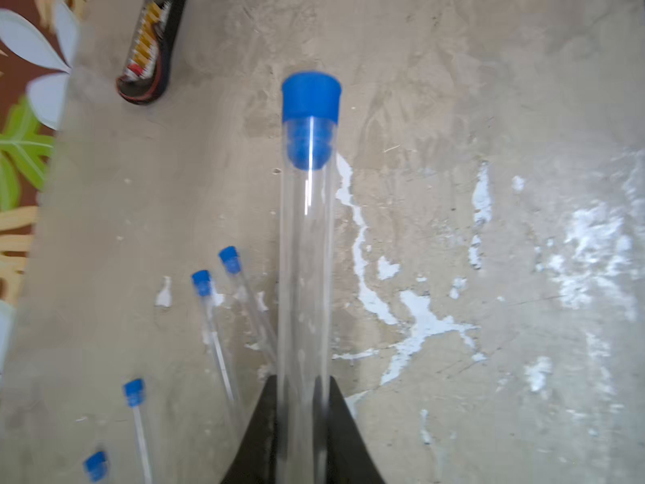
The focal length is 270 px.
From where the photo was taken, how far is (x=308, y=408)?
0.248ft

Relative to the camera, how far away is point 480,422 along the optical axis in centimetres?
16.9

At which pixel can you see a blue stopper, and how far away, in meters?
(311,108), 0.068 meters

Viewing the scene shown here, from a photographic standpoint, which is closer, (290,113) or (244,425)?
(290,113)

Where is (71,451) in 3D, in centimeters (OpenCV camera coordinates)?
(-27.9, 21.7, 28.0)

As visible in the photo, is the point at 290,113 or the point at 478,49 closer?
the point at 290,113

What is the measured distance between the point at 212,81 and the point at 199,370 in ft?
0.958

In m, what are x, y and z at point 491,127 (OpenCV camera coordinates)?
(0.115, -0.074, 0.196)

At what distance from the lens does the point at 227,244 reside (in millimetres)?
256

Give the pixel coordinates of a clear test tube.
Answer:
(306,252)

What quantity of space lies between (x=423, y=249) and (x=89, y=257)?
0.399m

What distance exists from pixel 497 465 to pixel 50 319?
0.498 meters

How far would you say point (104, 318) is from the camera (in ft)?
0.984

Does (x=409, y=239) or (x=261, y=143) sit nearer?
(x=409, y=239)

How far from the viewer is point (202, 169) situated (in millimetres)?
286

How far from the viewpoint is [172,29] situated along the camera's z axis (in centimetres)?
34.1

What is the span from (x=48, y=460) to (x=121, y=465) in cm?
13.0

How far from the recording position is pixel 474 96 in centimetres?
20.4

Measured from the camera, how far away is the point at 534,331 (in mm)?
169
